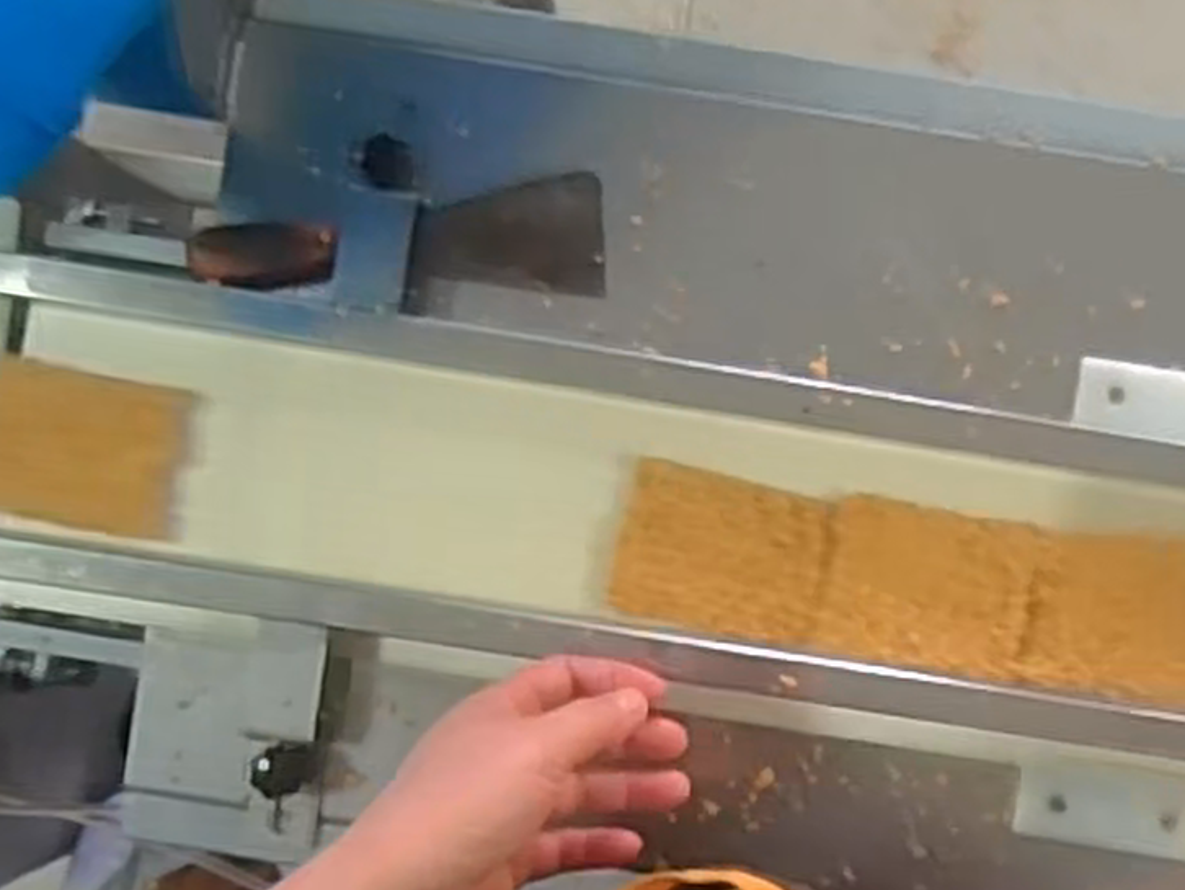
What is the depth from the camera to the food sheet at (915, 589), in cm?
56.9
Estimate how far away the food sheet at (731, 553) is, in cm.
56.8
